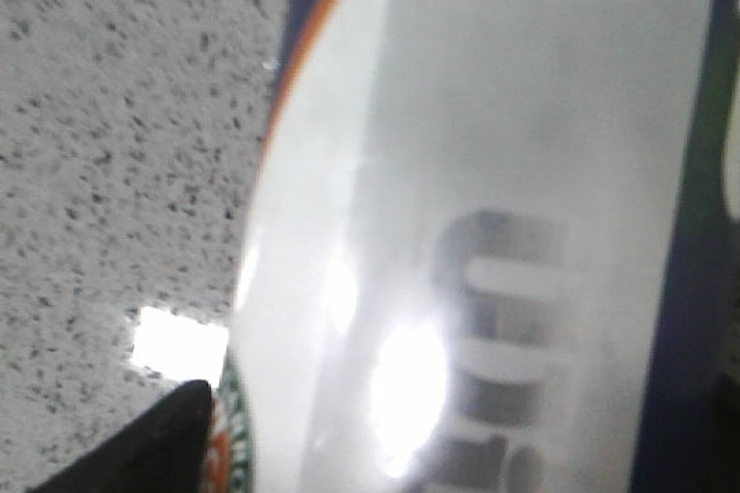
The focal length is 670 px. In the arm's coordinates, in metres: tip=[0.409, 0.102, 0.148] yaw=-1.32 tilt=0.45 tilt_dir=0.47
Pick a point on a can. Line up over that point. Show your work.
Can: at (494, 267)
Spot straight below the gripper: (451, 421)
Offset right in the picture ~ 0.010 m
Offset up in the picture ~ 0.025 m
Picture right, in the arm's axes = (cos(yaw), sin(yaw)) = (cos(-1.32), sin(-1.32)) = (0.248, -0.969)
Picture up, in the arm's axes = (-sin(yaw), cos(yaw)) = (0.969, 0.248)
Move = offset right * picture right + offset up * picture up = 0.010 * (0.248, -0.969) + 0.025 * (0.969, 0.248) = (0.027, -0.003) m
New position = tip + move = (0.409, 0.102) + (0.027, -0.003) = (0.436, 0.099) m
Length of the move = sqrt(0.027**2 + (-0.003)**2) = 0.027 m
Lined up to begin with (within 0.02 m)? 0.027 >= 0.02, so no
